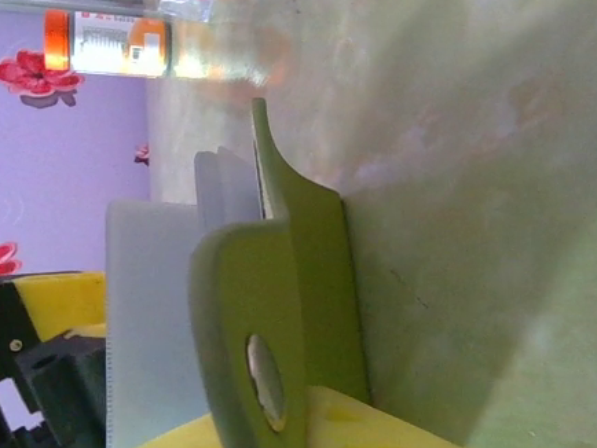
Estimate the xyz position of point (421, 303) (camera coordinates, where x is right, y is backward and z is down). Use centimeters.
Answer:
(3.0, -13.0, 1.9)

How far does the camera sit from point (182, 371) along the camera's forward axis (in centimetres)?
12.8

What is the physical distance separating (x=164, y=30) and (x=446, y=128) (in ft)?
1.396

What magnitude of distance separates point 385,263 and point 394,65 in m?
0.052

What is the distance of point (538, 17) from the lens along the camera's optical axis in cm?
9.4

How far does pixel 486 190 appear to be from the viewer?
108 millimetres

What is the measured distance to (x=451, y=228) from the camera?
0.390ft

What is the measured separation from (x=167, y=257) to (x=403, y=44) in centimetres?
8.0

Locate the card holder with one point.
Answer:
(314, 276)

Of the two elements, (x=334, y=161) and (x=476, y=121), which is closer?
(x=476, y=121)

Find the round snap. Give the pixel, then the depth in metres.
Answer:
[262, 382], 0.068 metres

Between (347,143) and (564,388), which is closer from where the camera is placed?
(564,388)

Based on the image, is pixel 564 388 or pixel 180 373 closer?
pixel 564 388

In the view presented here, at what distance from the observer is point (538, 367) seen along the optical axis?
97 millimetres

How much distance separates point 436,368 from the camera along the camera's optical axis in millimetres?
125

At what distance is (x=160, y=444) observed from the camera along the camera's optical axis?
0.073m

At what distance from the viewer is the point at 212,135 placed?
334 millimetres

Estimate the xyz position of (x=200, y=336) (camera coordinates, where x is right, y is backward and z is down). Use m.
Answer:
(-0.012, -0.063, 0.013)

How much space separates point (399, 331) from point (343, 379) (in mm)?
19
